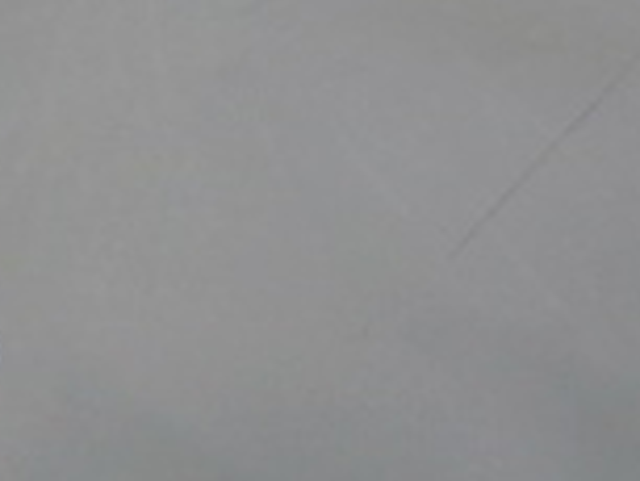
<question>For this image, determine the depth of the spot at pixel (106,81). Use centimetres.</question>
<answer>Roughly 26.9 centimetres from the viewpoint.</answer>
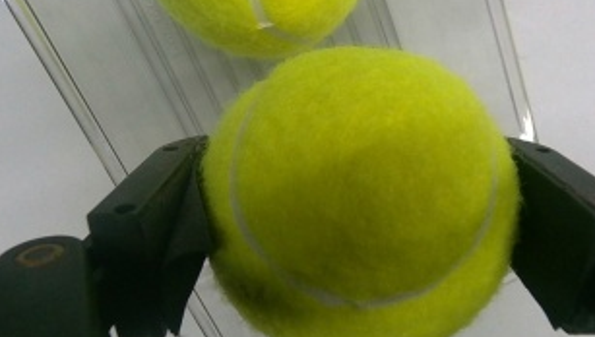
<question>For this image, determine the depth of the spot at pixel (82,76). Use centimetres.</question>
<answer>Roughly 16.4 centimetres from the viewpoint.</answer>
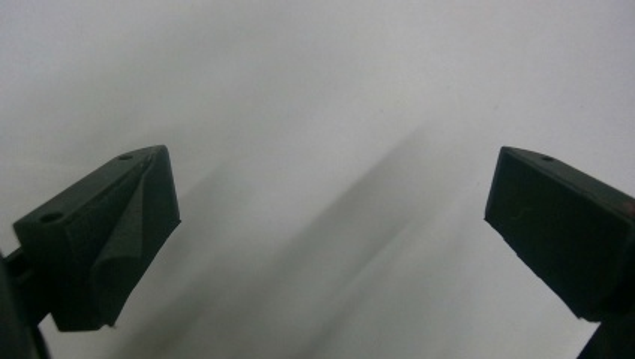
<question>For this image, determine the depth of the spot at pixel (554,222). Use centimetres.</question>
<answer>Roughly 7.4 centimetres from the viewpoint.</answer>
